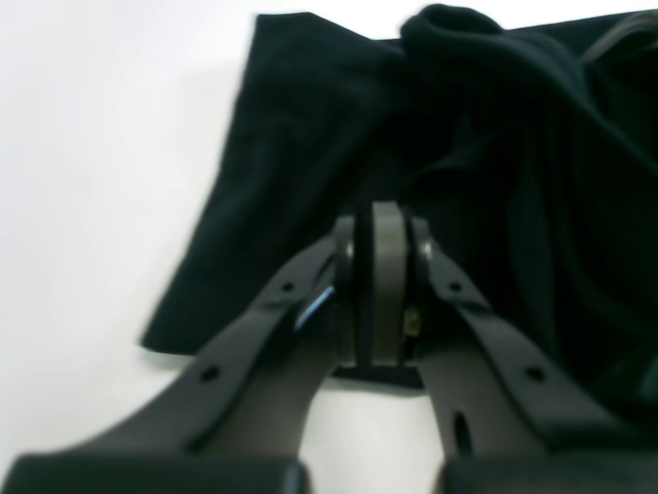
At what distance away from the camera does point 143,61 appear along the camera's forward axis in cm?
26.0

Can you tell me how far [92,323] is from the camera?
21.0cm

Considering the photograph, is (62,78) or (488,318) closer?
(488,318)

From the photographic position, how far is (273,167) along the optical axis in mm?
196

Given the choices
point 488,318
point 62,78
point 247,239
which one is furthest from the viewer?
point 62,78

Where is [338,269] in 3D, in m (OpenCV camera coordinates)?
(0.003, 0.006, 0.092)

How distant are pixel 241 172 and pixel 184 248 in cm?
5.1

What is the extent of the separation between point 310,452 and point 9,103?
11.63 inches

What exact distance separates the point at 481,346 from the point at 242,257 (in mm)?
143

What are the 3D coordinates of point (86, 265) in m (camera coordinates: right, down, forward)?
(-0.131, 0.010, 0.221)

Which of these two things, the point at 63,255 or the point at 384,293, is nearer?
the point at 384,293

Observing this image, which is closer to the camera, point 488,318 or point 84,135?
point 488,318

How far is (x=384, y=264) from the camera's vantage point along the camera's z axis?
94 mm

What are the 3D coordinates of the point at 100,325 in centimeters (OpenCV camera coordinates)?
(-11.7, 4.1, 20.9)

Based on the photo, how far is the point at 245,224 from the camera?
19.1 centimetres

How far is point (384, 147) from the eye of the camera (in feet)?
0.626

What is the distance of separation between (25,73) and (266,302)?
0.305 m

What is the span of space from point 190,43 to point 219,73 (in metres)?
0.035

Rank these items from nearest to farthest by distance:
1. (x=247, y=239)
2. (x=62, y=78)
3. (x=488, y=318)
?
1. (x=488, y=318)
2. (x=247, y=239)
3. (x=62, y=78)

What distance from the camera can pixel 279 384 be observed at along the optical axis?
0.072 metres

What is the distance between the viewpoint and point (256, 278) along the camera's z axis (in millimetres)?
186

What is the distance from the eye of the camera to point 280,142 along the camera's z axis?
20.0 centimetres

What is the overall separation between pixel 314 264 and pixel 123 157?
0.194 m
